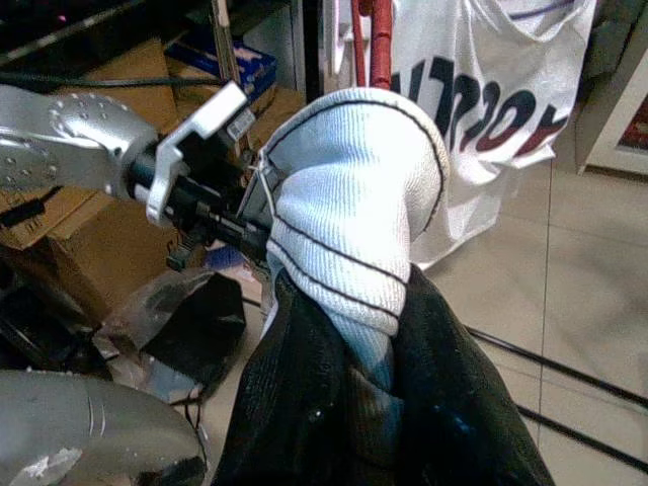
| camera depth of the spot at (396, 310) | 2.6in |
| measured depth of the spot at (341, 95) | 3.3in |
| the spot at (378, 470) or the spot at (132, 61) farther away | The spot at (132, 61) |
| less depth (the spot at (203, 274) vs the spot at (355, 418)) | The spot at (355, 418) |
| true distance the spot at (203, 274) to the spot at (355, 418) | 39.9in |
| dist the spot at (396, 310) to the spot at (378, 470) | 1.0in |
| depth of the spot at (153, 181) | 11.1in |
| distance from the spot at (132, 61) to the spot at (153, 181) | 27.4in |
